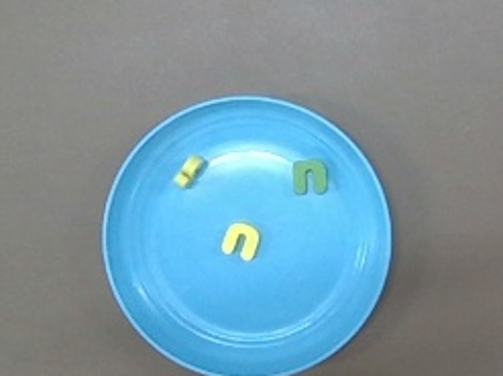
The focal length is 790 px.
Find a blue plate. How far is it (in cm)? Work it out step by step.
Position in the image: (263, 311)
Opposite edges: (104, 238), (389, 238)
Size in pixels = 389 - 104 = 285 px
Real size: about 19.6 cm
Distance from the camera = focal length * real size / size in pixels = 790 * 19.6 / 285 = 54.3 cm
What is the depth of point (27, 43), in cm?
55.4
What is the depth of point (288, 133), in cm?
55.2
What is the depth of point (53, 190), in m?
0.560
